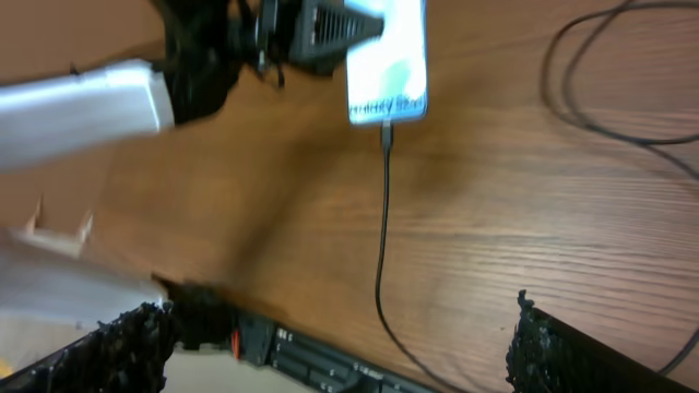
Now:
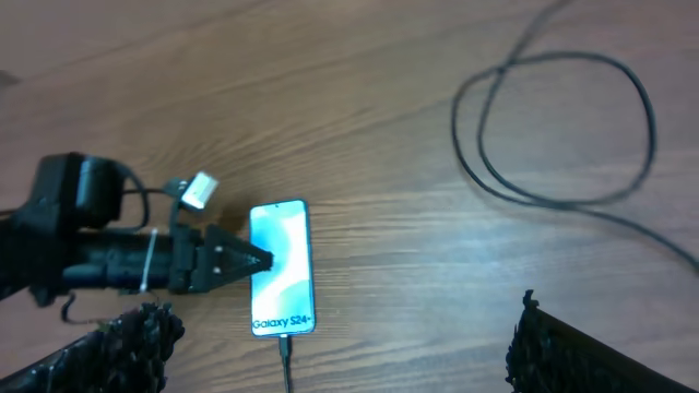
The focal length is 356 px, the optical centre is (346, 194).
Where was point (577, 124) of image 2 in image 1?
[669, 73]
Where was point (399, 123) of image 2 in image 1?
[498, 52]
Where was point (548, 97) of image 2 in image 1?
[650, 44]
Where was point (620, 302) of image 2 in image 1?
[647, 226]
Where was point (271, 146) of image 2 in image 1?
hidden
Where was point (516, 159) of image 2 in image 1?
[595, 96]
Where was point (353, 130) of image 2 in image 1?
[456, 52]
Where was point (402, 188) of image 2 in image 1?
[485, 105]
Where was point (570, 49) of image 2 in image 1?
out of view
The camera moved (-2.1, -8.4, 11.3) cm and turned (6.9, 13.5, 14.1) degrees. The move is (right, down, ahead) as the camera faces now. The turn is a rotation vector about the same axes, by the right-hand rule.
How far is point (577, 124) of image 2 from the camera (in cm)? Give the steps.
Match in image 1: (669, 73)
Lens distortion: small
Without the rotation = (669, 73) rotated by (-6.9, -13.5, -14.1) degrees = (508, 81)
Shift in x = 508 − 577 = -69 px
Pixels from centre = 508 − 346 = 162 px
Depth = (focal length × move right − pixels from centre × move ahead) / shift = (356 × (-2.1) − 162 × 11.3) / (-69) = (-747.6 − 1830.6) / (-69) = -2578.2 / (-69) = 37.4 cm
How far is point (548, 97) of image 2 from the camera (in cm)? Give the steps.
Match in image 1: (650, 44)
Lens distortion: small
Without the rotation = (650, 44) rotated by (-6.9, -13.5, -14.1) degrees = (487, 61)
Shift in x = 487 − 548 = -61 px
Pixels from centre = 487 − 346 = 141 px
Depth = (focal length × move right − pixels from centre × move ahead) / shift = (356 × (-2.1) − 141 × 11.3) / (-61) = (-747.6 − 1593.3) / (-61) = -2340.9 / (-61) = 38.4 cm
